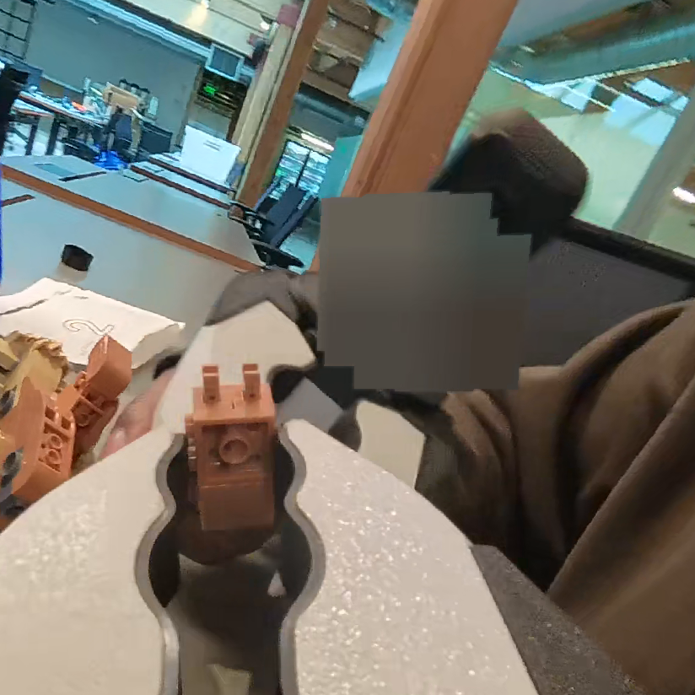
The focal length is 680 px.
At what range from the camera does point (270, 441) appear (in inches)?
4.93

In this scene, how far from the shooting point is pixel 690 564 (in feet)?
1.02

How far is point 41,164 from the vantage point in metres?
2.14

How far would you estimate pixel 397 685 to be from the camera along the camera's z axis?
2.77 inches
